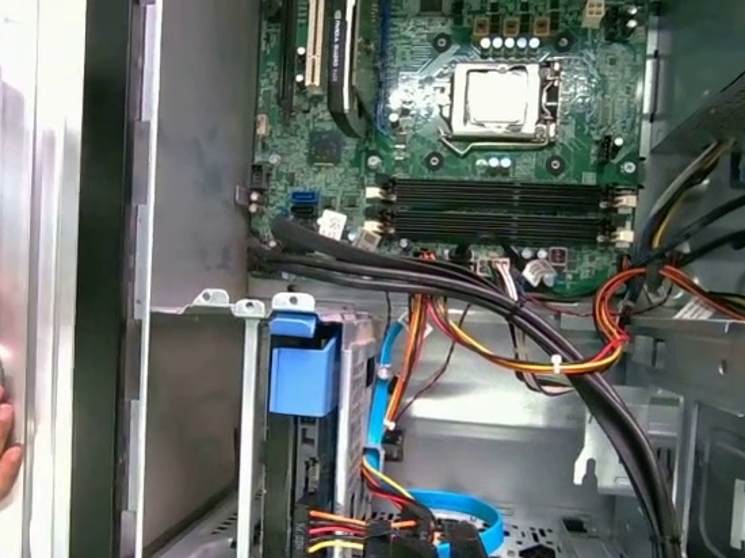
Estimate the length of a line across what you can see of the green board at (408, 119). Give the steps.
Actual size ≈ 24.2 cm
Endpoints: (258, 119), (641, 119)
Size in the image = 641 - 258 = 383 px
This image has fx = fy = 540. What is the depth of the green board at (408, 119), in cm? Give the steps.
Depth = focal length * actual size / size in the image = 540 * 24.2 / 383 = 34.1 cm
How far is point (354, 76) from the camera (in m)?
0.280
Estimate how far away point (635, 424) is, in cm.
23.6
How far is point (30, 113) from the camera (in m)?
0.396
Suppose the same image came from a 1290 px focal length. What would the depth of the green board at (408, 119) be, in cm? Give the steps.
Depth = focal length * actual size / size in the image = 1290 * 24.2 / 383 = 81.5 cm
